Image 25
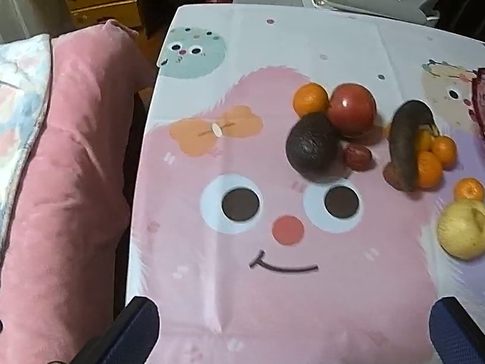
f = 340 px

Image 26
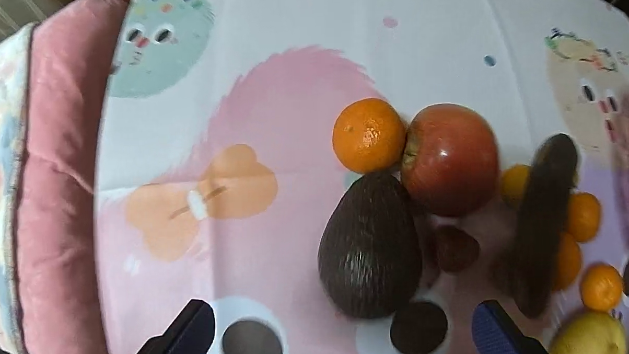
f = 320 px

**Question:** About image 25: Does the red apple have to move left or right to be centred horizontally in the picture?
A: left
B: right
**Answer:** A: left

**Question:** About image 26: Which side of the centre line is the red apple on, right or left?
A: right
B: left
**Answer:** A: right

